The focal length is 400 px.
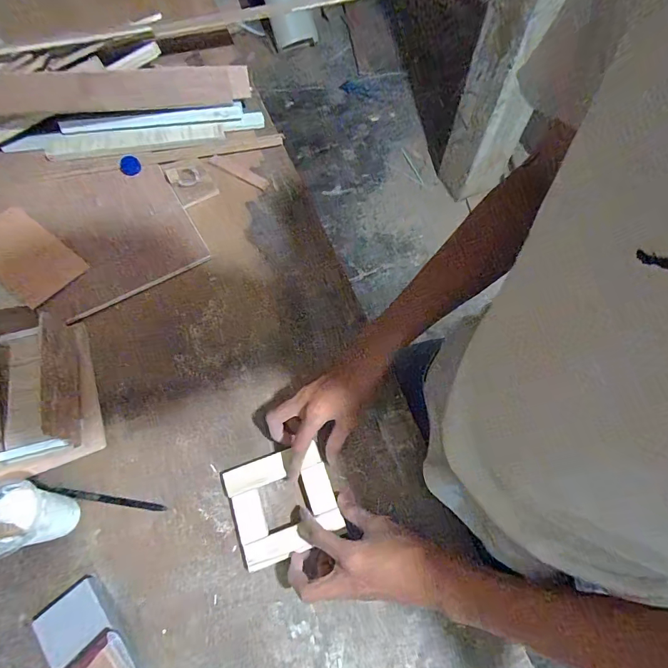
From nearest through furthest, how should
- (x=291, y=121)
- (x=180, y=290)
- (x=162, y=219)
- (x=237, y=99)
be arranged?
1. (x=180, y=290)
2. (x=162, y=219)
3. (x=237, y=99)
4. (x=291, y=121)

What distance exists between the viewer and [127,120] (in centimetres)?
70.3

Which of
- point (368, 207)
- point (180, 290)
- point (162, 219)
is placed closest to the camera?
point (180, 290)

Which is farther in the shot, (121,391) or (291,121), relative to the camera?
(291,121)

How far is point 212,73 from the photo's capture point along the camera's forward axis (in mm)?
694

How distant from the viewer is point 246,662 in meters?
0.42

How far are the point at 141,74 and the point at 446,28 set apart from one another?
2.25m

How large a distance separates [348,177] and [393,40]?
842 millimetres

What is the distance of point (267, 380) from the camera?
54.6cm

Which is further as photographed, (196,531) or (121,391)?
(121,391)

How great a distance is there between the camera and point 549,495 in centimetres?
33.2

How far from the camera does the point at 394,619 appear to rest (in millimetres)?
434

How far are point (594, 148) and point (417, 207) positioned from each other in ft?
5.32

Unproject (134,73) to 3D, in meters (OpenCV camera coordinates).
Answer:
(-0.329, -0.428, 0.657)

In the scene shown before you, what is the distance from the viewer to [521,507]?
1.136ft

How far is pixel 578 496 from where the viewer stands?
0.31 metres

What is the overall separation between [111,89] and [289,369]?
55.7 cm

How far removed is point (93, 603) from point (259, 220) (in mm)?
543

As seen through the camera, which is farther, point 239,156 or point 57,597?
point 239,156

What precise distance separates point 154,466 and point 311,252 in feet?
1.22

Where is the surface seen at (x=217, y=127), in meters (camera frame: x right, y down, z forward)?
(-0.211, -0.373, 0.722)

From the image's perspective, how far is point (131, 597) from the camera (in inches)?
17.30

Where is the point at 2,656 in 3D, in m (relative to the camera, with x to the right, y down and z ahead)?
(-0.349, 0.340, 0.421)
